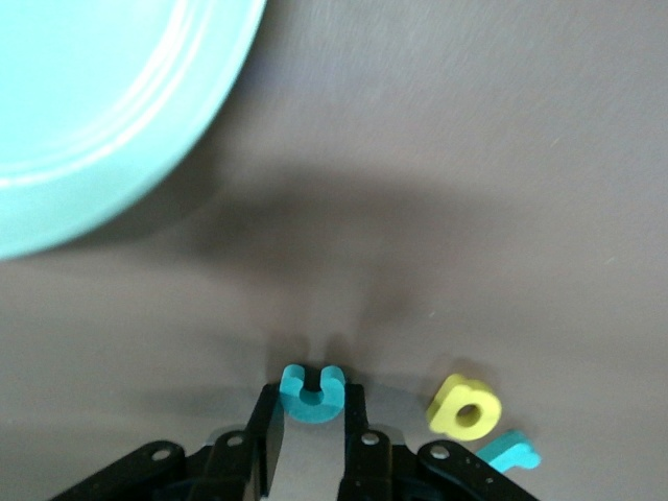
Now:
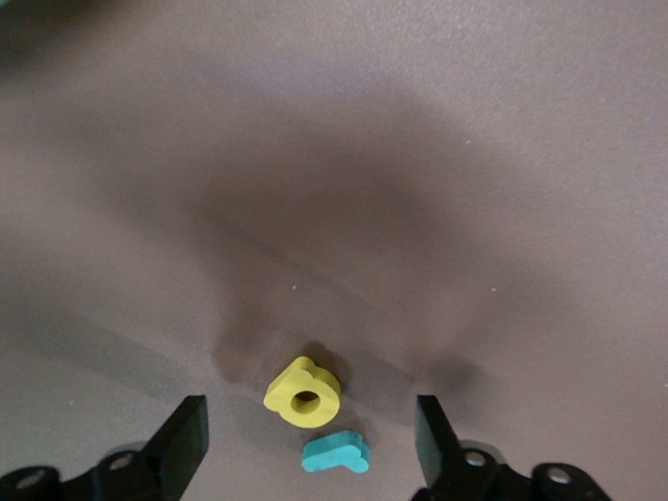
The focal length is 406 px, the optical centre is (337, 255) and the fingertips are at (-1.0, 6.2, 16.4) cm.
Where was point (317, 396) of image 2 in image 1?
[477, 406]
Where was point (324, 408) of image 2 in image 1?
[487, 416]
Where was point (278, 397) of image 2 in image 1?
[442, 418]
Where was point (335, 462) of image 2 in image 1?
[509, 464]
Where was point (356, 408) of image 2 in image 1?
[512, 408]
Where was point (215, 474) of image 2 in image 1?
out of view
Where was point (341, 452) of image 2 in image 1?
[511, 453]
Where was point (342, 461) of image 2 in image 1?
[515, 462]
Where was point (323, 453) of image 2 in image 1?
[495, 459]
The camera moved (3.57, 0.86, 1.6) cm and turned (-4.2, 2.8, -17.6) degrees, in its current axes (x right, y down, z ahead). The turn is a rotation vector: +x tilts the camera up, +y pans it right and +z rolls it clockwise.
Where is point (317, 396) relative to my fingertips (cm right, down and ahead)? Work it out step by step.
Same point in image 1: (477, 406)
Lens distortion: small
Corrected for the turn = (477, 406) rotated by (4.2, -2.8, 17.6) degrees = (407, 402)
Parallax in x = 407 - 317 = 90 px
Pixels from centre = 407 - 337 = 70 px
Depth = (focal length * move right - pixels from centre * move ahead) / parallax = (406 * 3.57 - 70 * 1.6) / 90 = (1449.42 - 112) / 90 = 1337.42 / 90 = 14.9 cm
Right of the camera = (x - centre x) * depth / focal length = (317 - 337) * 14.9 / 406 = -0.7 cm
Down from the camera = (y - centre y) * depth / focal length = (396 - 255) * 14.9 / 406 = 5.2 cm
Offset = (right, down, depth) - fingertips = (-0.7, 5.2, 14.9) - (-1.0, 6.2, 16.4) = (0.3, -1.0, -1.5) cm
Would closing now pinch that exact spot? maybe
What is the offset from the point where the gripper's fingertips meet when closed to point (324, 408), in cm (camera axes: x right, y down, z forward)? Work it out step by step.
Same point in image 1: (487, 416)
Lens distortion: small
Corrected for the turn = (487, 416) rotated by (4.2, -2.8, 17.6) degrees = (413, 414)
Parallax in x = 413 - 324 = 89 px
Pixels from centre = 413 - 337 = 76 px
Depth = (focal length * move right - pixels from centre * move ahead) / parallax = (406 * 3.57 - 76 * 1.6) / 89 = (1449.42 - 121.6) / 89 = 1327.82 / 89 = 14.9 cm
Right of the camera = (x - centre x) * depth / focal length = (324 - 337) * 14.9 / 406 = -0.5 cm
Down from the camera = (y - centre y) * depth / focal length = (408 - 255) * 14.9 / 406 = 5.6 cm
Offset = (right, down, depth) - fingertips = (-0.5, 5.6, 14.9) - (-1.0, 6.2, 16.4) = (0.5, -0.6, -1.5) cm
Would closing now pinch that exact spot? yes
